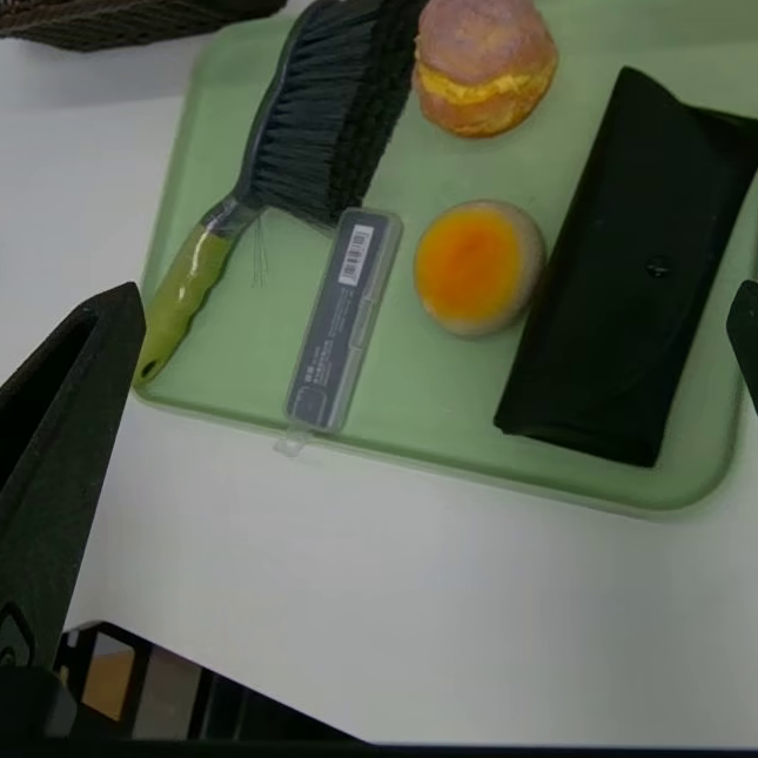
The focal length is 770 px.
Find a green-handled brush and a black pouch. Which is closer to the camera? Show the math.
Green-handled brush: at (339, 89), depth ≈ 41.4 cm
Black pouch: at (677, 154), depth ≈ 33.0 cm
Compare the depths: 33.0 < 41.4
Closer: black pouch
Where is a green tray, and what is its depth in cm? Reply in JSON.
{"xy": [688, 19], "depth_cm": 37.3}
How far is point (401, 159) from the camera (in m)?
0.443
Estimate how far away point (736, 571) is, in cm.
31.6
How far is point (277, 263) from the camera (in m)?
0.474
